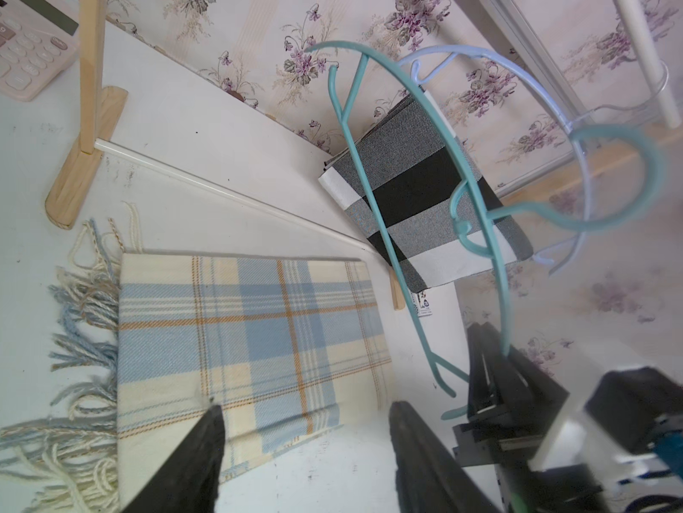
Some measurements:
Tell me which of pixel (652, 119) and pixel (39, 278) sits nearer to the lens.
pixel (39, 278)

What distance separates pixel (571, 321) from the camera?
72.7 centimetres

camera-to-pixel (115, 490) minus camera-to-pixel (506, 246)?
-18.8 centimetres

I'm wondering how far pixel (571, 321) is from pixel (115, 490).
88.6 centimetres

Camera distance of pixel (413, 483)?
8.2 centimetres

